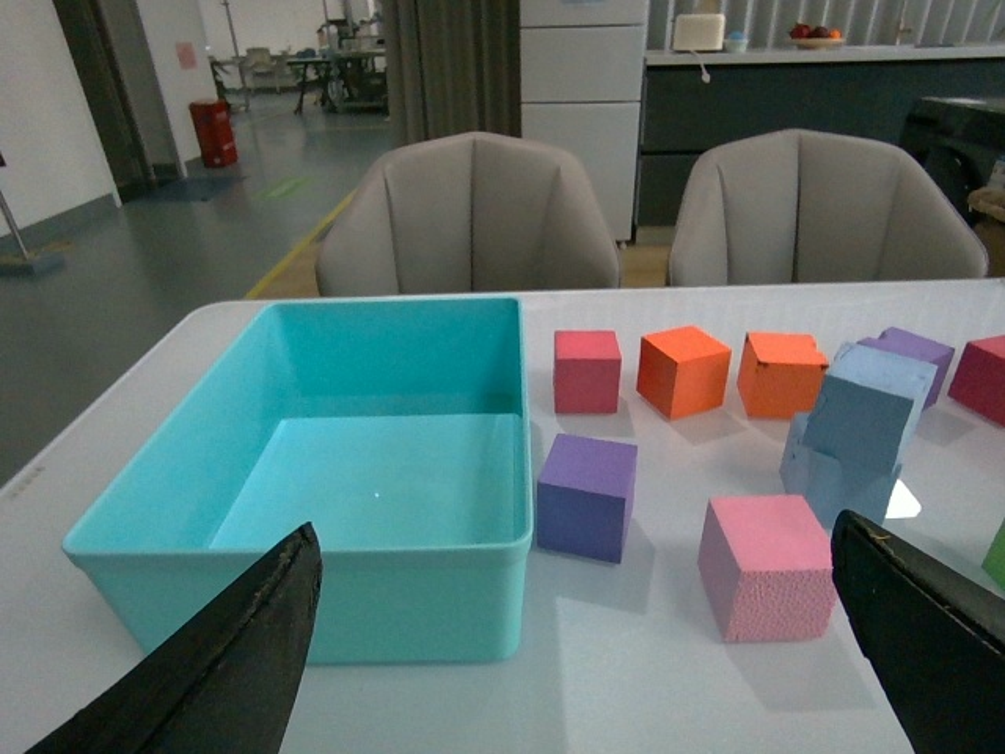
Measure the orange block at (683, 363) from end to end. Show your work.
True span ≈ 8.8 cm
Opposite edges: (678, 416), (688, 325)
Span in pixels = √((688 - 678)² + (416 - 325)²) = 92 px
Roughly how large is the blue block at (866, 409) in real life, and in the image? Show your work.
True span ≈ 8.2 cm
Opposite edges: (843, 468), (889, 354)
Span in pixels = √((889 - 843)² + (468 - 354)²) = 123 px
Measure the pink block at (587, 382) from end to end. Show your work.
True span ≈ 7.7 cm
Opposite edges: (587, 330), (587, 412)
Span in pixels = 412 - 330 = 82 px
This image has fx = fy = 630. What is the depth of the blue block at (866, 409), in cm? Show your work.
Depth = focal length × true span / span in pixels = 630 × 8.2 / 123 = 42.0 cm
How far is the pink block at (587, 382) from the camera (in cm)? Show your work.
Depth = focal length × true span / span in pixels = 630 × 7.7 / 82 = 59.2 cm
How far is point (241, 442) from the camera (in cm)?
50.2
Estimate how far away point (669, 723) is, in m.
0.330
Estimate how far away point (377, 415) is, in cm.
59.1
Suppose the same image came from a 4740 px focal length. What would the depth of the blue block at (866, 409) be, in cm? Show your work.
Depth = focal length × true span / span in pixels = 4740 × 8.2 / 123 = 316.0 cm
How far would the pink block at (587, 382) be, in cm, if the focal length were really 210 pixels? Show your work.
Depth = focal length × true span / span in pixels = 210 × 7.7 / 82 = 19.7 cm
